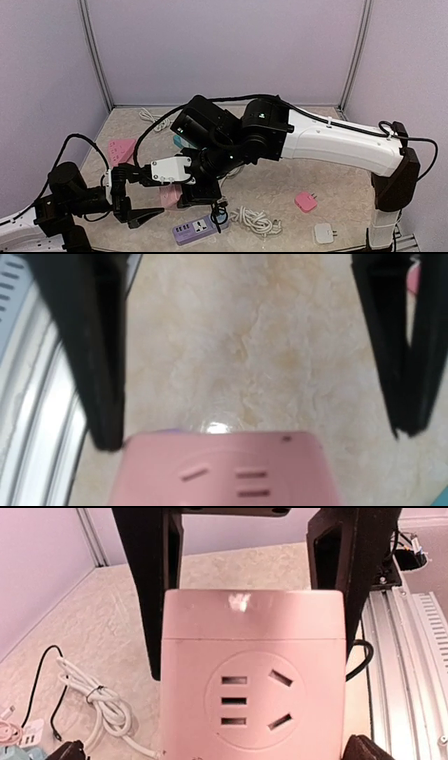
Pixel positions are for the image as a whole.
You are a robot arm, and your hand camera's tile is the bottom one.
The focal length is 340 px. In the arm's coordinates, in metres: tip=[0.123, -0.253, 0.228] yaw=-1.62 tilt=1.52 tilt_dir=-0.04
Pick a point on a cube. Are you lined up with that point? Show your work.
Cube: at (251, 687)
Going straight down, the gripper lands at: (214, 759)
Error right in the picture ≈ 0.015 m
Error up in the picture ≈ 0.013 m
Picture right, in the arm's axes = (cos(yaw), sin(yaw)) = (cos(-1.62), sin(-1.62)) = (-0.049, -0.999)
Picture up, in the arm's axes = (-sin(yaw), cos(yaw)) = (0.999, -0.049)
Move = error right × picture right + error up × picture up = 0.015 × (-0.049, -0.999) + 0.013 × (0.999, -0.049) = (0.012, -0.016) m
Target = tip + move = (0.123, -0.253) + (0.012, -0.016) = (0.135, -0.269) m
Length of the move = √(0.012² + (-0.016)²) = 0.02000 m
Lined up (within 0.02 m)? 0.02000 ≥ 0.02, so no
